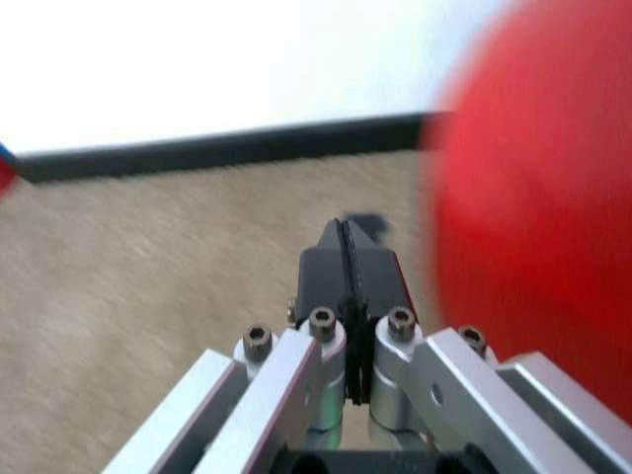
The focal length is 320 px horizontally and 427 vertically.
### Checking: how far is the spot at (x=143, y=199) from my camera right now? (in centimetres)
The camera is 49.5 cm from the spot at (x=143, y=199).

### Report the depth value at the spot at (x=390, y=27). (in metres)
About 0.359 m from the camera.

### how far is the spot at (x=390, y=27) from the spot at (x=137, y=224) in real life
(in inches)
It's about 15.9 in.

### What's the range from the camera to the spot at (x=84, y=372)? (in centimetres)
The depth is 38.7 cm.

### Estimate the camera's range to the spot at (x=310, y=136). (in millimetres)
That's 460 mm.

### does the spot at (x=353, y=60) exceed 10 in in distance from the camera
Yes.

